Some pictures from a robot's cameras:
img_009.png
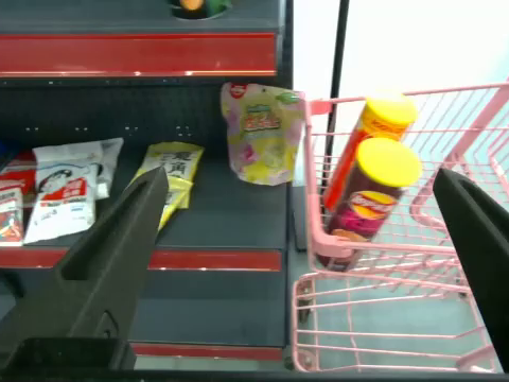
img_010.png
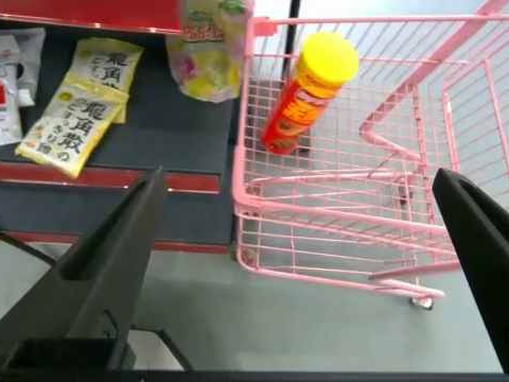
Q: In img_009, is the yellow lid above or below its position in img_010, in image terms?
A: below
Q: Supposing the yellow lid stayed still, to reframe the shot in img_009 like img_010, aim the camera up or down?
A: down
